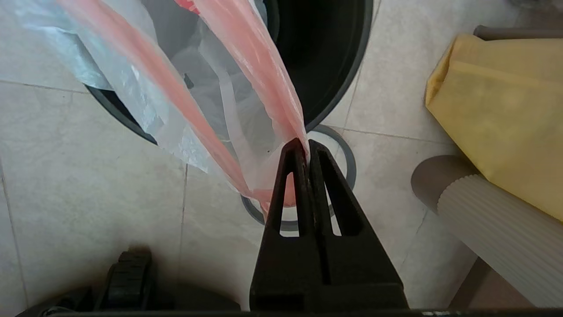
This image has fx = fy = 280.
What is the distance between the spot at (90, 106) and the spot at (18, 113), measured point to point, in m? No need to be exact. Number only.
0.11
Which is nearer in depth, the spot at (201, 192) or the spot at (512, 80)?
spot at (512, 80)
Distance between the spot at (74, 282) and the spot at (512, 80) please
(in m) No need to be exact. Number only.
0.92
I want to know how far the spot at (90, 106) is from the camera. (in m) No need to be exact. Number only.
0.48
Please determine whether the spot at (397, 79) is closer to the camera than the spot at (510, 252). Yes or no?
no
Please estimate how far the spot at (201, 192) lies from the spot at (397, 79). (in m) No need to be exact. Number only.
0.46
